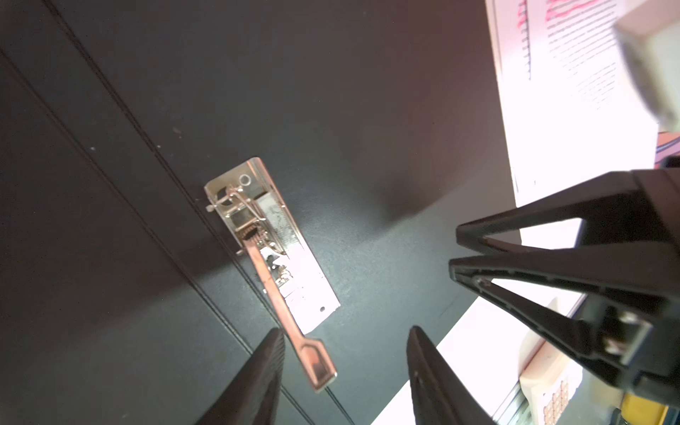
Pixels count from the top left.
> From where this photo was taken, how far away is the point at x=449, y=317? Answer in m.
0.216
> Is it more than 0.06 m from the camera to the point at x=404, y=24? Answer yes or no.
Yes
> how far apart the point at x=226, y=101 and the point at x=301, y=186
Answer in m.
0.052
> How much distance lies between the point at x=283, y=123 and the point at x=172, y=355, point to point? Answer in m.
0.120
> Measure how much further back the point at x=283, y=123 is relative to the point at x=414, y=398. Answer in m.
0.036
